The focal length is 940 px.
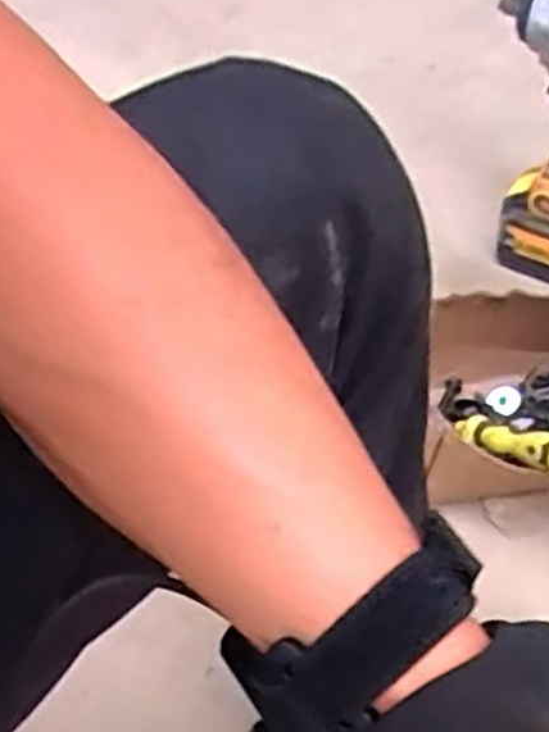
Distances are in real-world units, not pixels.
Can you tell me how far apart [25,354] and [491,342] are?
2.201 feet

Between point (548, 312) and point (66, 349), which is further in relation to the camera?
point (548, 312)

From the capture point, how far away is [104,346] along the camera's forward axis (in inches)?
9.41

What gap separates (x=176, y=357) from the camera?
0.784 feet

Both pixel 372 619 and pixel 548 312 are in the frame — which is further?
pixel 548 312

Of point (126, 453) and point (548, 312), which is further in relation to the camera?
point (548, 312)

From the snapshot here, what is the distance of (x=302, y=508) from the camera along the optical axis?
9.28 inches

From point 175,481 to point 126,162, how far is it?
8.1cm

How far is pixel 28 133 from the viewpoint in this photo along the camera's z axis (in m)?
0.25

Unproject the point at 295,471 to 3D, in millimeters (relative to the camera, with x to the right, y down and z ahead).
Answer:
(5, 27, 239)

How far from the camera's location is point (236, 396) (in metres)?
0.24

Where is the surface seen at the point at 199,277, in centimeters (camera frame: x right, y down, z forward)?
(-1.8, -2.1, 24.7)

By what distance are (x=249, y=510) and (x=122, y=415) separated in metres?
0.04

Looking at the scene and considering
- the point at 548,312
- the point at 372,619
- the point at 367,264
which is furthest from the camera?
the point at 548,312

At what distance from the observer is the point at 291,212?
1.012 feet

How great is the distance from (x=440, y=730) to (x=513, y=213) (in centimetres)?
76.8

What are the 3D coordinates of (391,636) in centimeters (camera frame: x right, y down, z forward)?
(2.8, 6.6, 22.1)

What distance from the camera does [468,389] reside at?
0.86m

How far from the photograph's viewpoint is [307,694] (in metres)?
0.23

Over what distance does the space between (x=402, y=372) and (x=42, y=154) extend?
189mm

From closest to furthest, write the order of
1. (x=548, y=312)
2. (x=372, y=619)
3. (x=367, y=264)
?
(x=372, y=619), (x=367, y=264), (x=548, y=312)

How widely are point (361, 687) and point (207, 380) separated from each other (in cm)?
8.6

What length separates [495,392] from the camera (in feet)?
2.79
